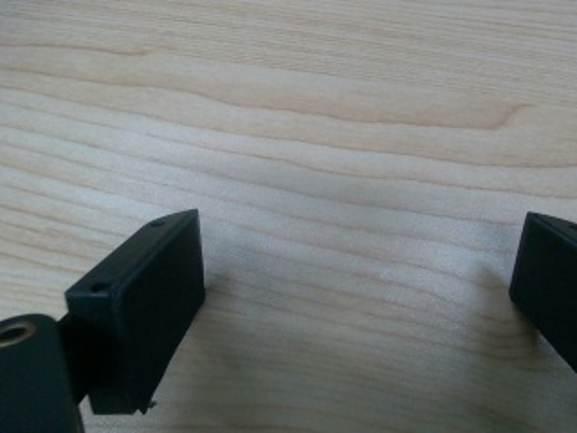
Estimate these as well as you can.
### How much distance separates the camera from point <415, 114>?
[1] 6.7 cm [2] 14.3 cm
2

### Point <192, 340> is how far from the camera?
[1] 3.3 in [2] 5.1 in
2

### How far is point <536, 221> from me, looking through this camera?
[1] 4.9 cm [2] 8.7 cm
2

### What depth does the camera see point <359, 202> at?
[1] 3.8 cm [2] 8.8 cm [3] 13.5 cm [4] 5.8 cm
3

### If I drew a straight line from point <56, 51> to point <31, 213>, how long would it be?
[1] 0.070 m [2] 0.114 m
1

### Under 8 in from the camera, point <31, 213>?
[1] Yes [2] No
1

